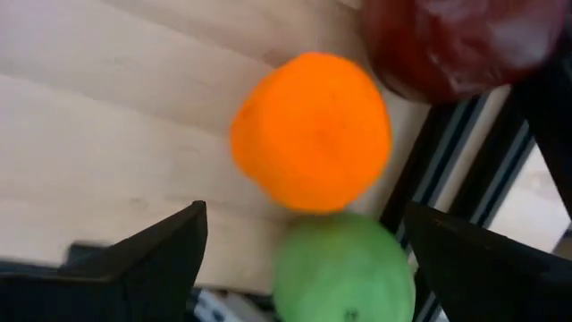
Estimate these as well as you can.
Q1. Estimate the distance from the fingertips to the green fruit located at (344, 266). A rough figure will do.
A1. 0.05 m

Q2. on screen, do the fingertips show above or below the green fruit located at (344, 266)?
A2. above

